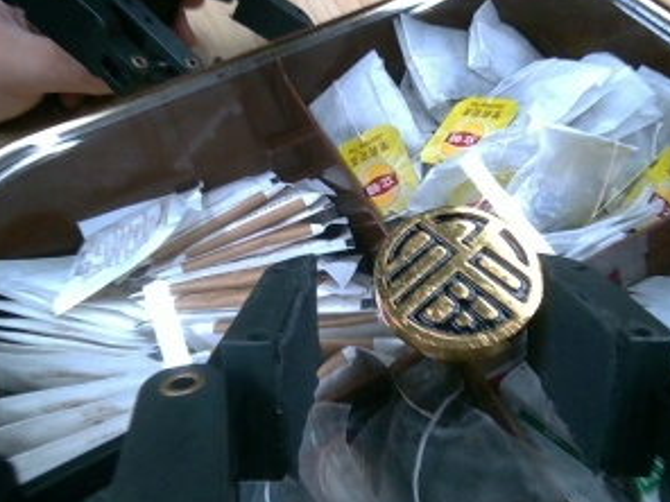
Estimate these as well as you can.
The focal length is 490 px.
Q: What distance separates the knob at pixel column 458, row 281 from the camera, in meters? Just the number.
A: 0.090
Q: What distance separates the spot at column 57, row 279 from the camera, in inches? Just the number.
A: 6.7
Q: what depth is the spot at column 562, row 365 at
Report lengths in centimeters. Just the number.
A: 8.1
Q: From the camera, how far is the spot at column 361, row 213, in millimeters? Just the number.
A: 163
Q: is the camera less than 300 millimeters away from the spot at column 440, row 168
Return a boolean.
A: true
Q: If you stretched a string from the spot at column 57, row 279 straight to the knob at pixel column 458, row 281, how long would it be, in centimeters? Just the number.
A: 13.8
